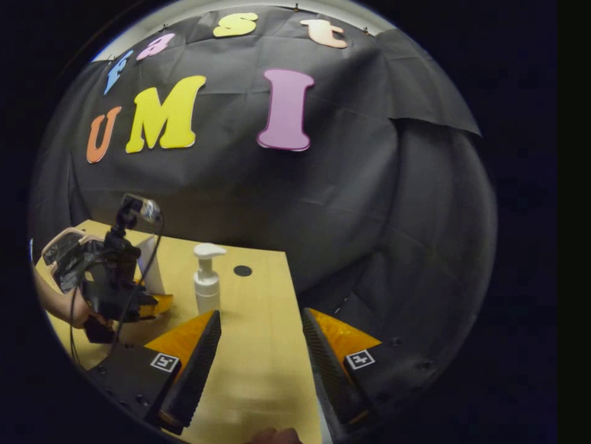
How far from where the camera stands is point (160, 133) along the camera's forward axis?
1.777ft

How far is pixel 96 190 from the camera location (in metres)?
0.556

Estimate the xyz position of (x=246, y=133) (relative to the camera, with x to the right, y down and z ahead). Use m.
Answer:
(-0.143, -0.330, 0.587)

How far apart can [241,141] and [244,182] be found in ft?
0.515

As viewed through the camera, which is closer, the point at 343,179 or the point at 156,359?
the point at 156,359

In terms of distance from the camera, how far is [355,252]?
2.642 ft

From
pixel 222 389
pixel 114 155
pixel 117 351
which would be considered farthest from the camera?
pixel 114 155

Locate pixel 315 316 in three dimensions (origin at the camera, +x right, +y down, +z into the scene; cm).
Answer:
(1.7, 7.4, 12.8)

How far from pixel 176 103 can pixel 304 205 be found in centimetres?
63.5

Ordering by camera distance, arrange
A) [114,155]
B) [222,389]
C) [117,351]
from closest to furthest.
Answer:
1. [117,351]
2. [222,389]
3. [114,155]

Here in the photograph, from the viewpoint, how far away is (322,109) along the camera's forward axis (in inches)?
24.00

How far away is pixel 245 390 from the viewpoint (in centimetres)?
20.5

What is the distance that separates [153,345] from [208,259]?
0.798 feet

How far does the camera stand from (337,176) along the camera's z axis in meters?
0.703

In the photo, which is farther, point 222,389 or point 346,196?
point 346,196

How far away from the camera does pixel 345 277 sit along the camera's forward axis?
0.858 metres

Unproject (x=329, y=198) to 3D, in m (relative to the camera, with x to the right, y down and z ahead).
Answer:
(0.125, -0.098, 0.720)

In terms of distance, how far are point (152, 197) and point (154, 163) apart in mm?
148

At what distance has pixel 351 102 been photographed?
24.56 inches

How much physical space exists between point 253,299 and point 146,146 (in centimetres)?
71.6

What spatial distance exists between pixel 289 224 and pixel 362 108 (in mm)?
599

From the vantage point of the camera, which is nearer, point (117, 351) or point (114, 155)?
point (117, 351)

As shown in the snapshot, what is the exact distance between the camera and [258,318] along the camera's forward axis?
1.279 ft
